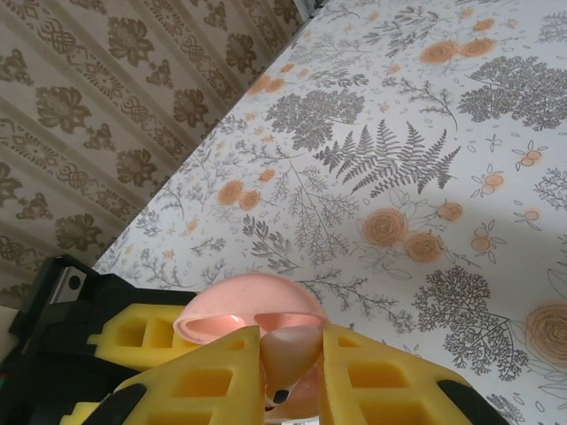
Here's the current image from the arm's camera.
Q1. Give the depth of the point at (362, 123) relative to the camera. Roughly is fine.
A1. Depth: 41 centimeters.

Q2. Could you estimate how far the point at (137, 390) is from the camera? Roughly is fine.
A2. Around 6 centimeters.

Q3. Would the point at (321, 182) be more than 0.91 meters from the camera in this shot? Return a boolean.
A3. false

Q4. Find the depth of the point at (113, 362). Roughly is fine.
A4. It's roughly 12 centimeters from the lens.

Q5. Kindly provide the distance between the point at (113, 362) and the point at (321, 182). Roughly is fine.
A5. Best guess: 30 centimeters.

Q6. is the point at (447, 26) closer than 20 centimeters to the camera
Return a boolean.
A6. false

